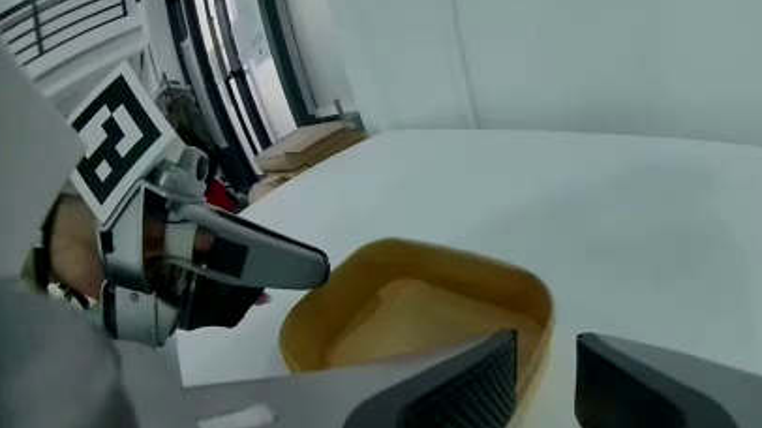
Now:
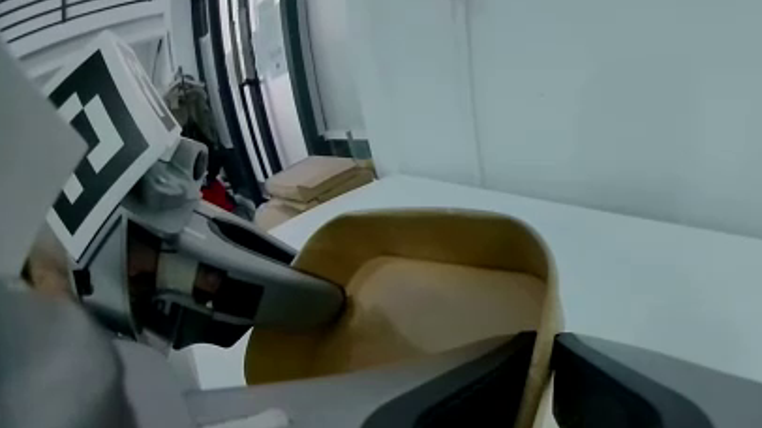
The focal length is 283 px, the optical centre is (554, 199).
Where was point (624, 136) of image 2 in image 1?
[623, 54]
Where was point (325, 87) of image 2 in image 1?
[310, 63]
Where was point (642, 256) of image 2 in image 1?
[656, 170]
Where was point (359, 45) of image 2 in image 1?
[336, 1]
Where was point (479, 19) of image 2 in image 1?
out of view
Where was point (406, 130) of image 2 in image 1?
[392, 82]
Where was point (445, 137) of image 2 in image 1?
[433, 82]
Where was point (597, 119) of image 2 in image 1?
[593, 38]
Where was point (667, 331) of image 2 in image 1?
[696, 238]
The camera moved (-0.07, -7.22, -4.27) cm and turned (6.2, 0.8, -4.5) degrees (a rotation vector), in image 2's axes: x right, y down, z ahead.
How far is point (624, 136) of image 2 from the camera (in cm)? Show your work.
Match in image 1: (623, 54)
Lens distortion: too large to triangulate
Estimated depth ≈ 52.7 cm
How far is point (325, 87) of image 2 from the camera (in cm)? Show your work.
Match in image 1: (310, 63)
Lens distortion: too large to triangulate
Estimated depth ≈ 117.9 cm
